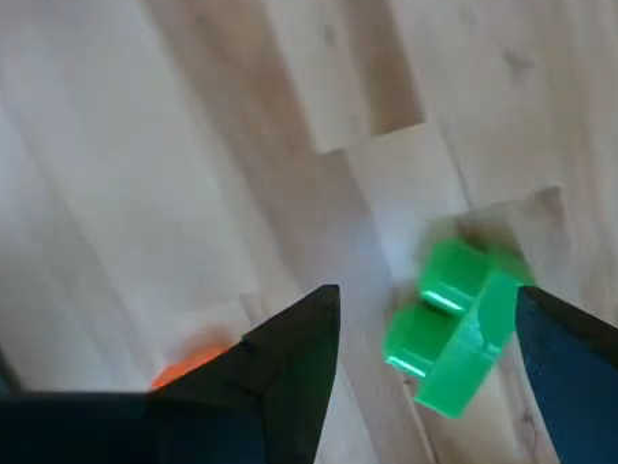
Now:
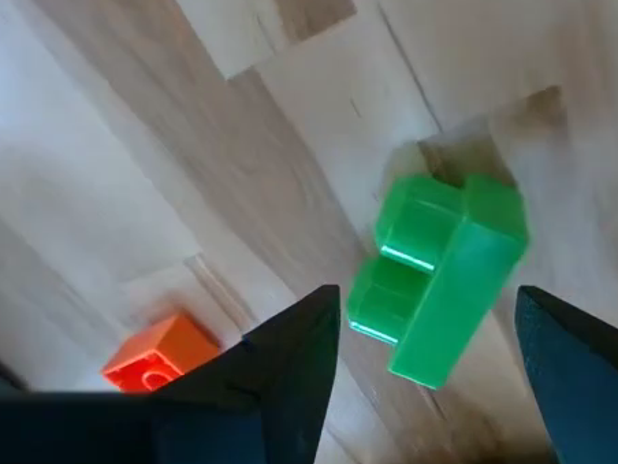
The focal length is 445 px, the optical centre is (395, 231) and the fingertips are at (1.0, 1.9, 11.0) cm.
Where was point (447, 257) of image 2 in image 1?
[475, 304]
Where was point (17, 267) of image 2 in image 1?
[86, 293]
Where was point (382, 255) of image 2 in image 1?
[422, 299]
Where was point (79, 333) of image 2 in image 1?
[118, 360]
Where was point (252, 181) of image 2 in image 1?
[318, 235]
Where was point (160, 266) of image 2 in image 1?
[219, 301]
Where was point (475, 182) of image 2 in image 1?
[495, 250]
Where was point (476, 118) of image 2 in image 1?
[499, 203]
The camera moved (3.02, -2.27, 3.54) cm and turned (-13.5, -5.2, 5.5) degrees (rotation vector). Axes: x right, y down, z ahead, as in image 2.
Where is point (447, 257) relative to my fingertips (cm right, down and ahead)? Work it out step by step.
Match in image 1: (475, 304)
Lens distortion: small
Without the rotation = (475, 304) rotated by (13.5, 5.2, -5.5) degrees = (518, 189)
Parallax in x = 518 - 447 = 71 px
Pixels from centre = 518 - 395 = 123 px
Depth = (focal length * move right - pixels from centre * move ahead) / parallax = (445 * 3.02 - 123 * 3.54) / 71 = (1343.9 - 435.42) / 71 = 908.48 / 71 = 12.8 cm
Right of the camera = (x - centre x) * depth / focal length = (447 - 395) * 12.8 / 445 = 1.5 cm
Down from the camera = (y - centre y) * depth / focal length = (257 - 231) * 12.8 / 445 = 0.7 cm
Offset = (right, down, depth) - fingertips = (1.5, 0.7, 12.8) - (1.0, 1.9, 11.0) = (0.5, -1.2, 1.8) cm
Between the fingers? no
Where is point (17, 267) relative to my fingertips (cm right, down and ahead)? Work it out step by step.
Match in image 1: (86, 293)
Lens distortion: small
Without the rotation = (86, 293) rotated by (13.5, 5.2, -5.5) degrees = (147, 213)
Parallax in x = 147 - 17 = 130 px
Pixels from centre = 147 - 395 = -248 px
Depth = (focal length * move right - pixels from centre * move ahead) / parallax = (445 * 3.02 - (-248) * 3.54) / 130 = (1343.9 - (-877.92)) / 130 = 2221.82 / 130 = 17.1 cm
Right of the camera ~ -14.8 cm
Down from the camera ~ 1.4 cm
Offset = (right, down, depth) - fingertips = (-14.8, 1.4, 17.1) - (1.0, 1.9, 11.0) = (-15.8, -0.5, 6.1) cm
Between the fingers? no
